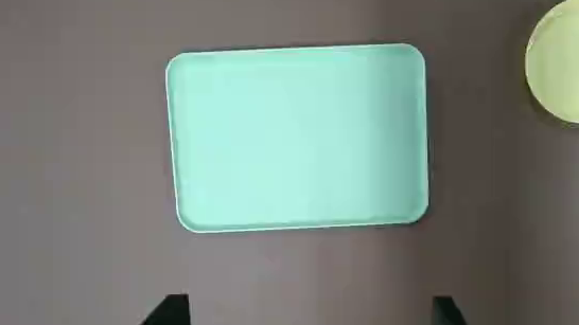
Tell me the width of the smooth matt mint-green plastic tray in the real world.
0.270 m.

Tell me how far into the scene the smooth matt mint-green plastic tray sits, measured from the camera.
0.625 m.

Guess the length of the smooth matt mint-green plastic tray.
0.385 m.

